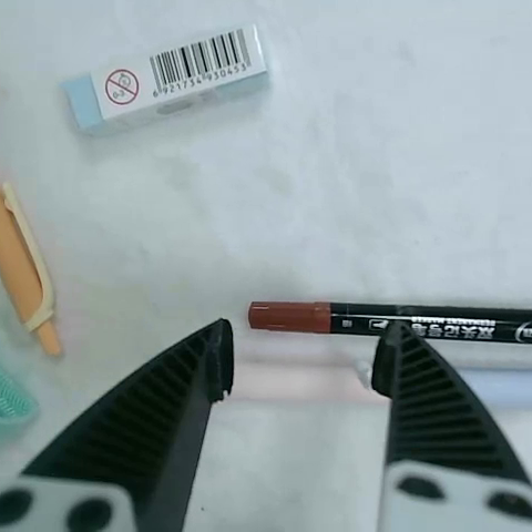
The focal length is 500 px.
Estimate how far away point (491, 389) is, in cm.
15.5
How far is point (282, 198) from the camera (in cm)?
16.0
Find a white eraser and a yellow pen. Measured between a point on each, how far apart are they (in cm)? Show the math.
White eraser: pixel (140, 89), depth ≈ 14.4 cm
Yellow pen: pixel (7, 233), depth ≈ 16.0 cm
Gap across the image ≈ 6.1 cm
Depth gap = 16.0 - 14.4 = 1.6 cm
Straight-line distance = √(gap across the image² + depth gap²) = √(6.1² + 1.6²) = 6.3 cm
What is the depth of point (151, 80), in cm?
14.3
